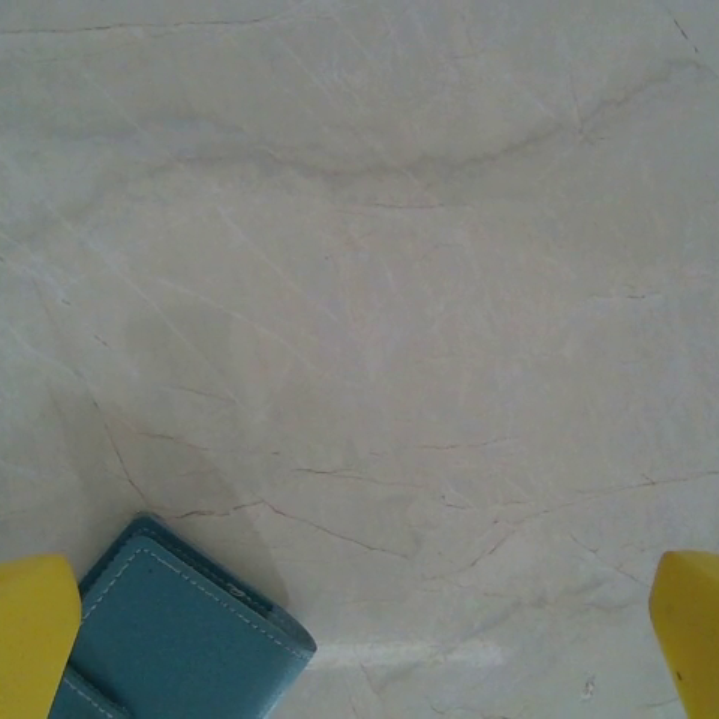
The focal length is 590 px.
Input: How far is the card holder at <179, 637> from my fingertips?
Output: 0.112 m.
